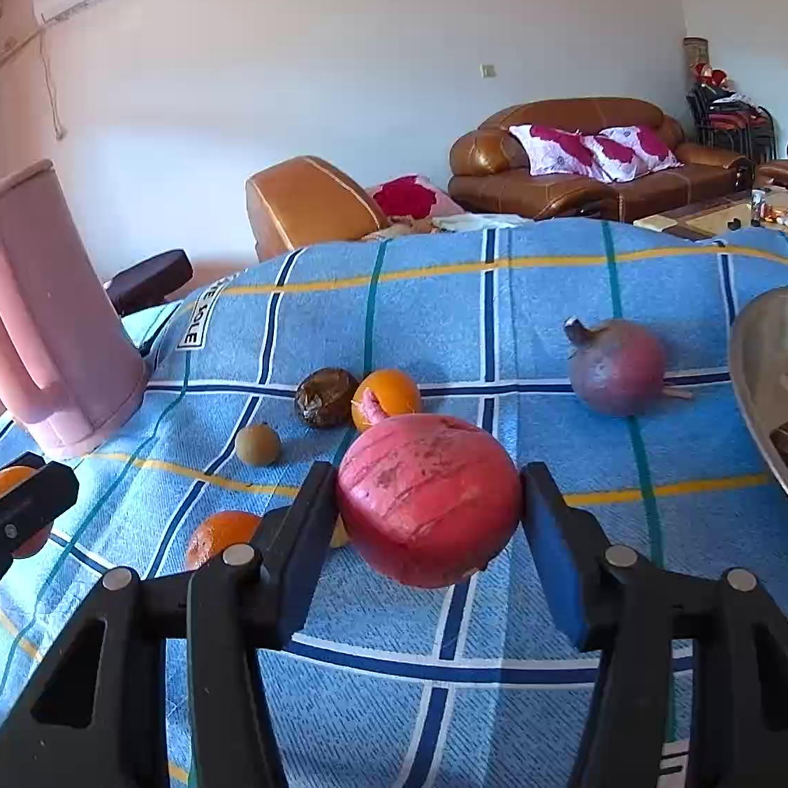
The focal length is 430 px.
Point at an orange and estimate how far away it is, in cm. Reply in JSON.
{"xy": [229, 527], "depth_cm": 14.6}
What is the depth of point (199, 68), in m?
1.612
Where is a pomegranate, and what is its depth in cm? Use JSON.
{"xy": [427, 490], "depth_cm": 9.5}
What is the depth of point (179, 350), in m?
0.312
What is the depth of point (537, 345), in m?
0.248
